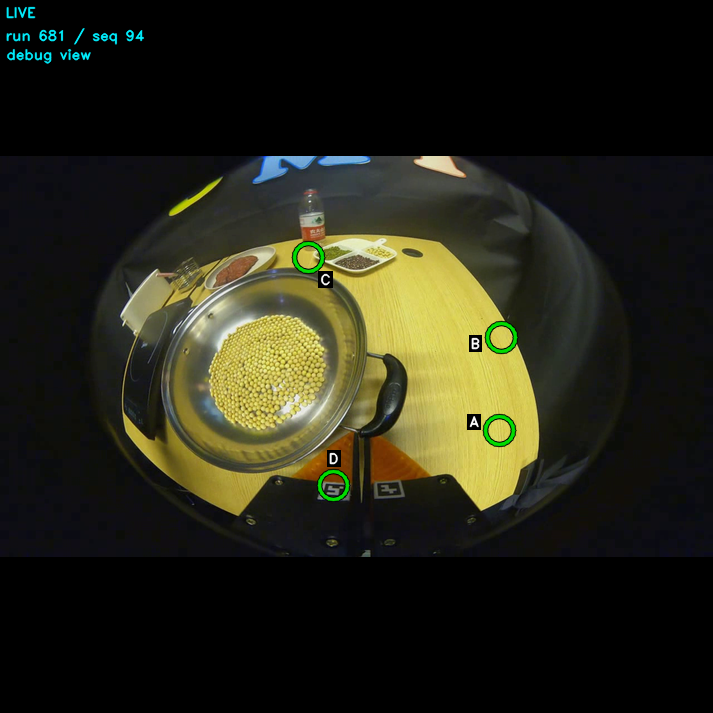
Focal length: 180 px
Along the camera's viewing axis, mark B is 9 in out.
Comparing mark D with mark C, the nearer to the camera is mark D.
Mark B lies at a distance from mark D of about 13 in.
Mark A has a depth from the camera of 6 in.
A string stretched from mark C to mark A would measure 21 in.
